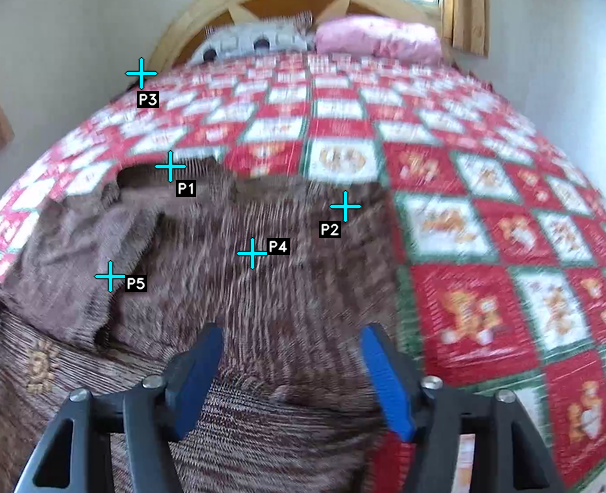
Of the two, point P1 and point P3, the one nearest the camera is point P1.
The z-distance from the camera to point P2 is 0.21 meters.
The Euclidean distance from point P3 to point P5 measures 1.91 meters.
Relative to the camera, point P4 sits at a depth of 0.19 meters.
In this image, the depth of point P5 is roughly 0.17 meters.
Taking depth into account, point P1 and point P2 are 0.21 meters apart.
